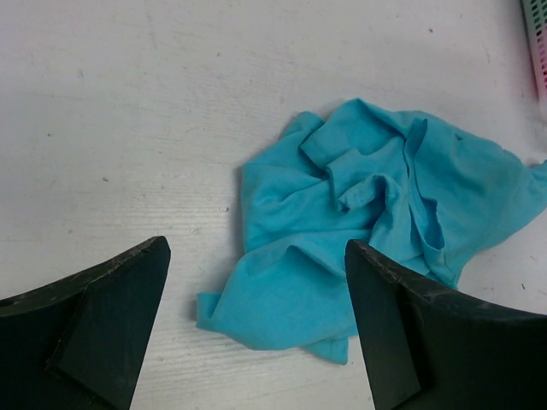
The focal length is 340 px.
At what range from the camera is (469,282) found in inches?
15.15

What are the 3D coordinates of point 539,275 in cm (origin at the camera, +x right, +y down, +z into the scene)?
(36.3, 8.9, 44.2)

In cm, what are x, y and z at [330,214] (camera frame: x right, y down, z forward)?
(5.3, 0.5, 28.2)

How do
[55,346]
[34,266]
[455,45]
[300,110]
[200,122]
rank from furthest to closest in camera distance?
[455,45], [300,110], [200,122], [34,266], [55,346]

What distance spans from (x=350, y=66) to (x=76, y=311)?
0.354m

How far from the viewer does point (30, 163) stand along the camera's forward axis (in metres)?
0.226

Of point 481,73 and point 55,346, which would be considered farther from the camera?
point 481,73

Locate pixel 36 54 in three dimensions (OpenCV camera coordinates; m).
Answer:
(-0.164, -0.110, 0.236)

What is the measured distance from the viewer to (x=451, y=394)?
0.223 ft

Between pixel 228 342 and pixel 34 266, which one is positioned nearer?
pixel 34 266

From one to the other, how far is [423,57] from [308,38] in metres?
0.165

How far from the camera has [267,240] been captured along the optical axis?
0.873ft

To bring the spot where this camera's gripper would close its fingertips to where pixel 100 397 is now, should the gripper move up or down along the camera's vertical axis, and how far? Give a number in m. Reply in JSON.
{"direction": "down", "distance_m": 0.037}

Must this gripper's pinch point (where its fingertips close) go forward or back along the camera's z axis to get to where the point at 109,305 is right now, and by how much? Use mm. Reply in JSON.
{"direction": "back", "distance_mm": 51}

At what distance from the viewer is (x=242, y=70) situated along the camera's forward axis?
30.2cm

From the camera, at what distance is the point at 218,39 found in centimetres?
29.7

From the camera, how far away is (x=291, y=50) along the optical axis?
0.328m

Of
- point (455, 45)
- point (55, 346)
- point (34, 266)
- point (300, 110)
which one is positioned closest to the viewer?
point (55, 346)

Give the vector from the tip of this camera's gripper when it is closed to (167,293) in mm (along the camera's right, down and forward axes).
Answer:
(-69, 47, 101)

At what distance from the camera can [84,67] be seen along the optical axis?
0.248 metres

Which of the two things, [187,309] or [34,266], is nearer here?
[34,266]

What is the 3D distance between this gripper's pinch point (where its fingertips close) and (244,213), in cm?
11.4

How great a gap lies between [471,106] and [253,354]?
1.339 ft

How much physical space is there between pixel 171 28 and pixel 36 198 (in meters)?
0.173

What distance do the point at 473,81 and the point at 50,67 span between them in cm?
48.1

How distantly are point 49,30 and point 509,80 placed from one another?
1.851 feet

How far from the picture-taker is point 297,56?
329mm
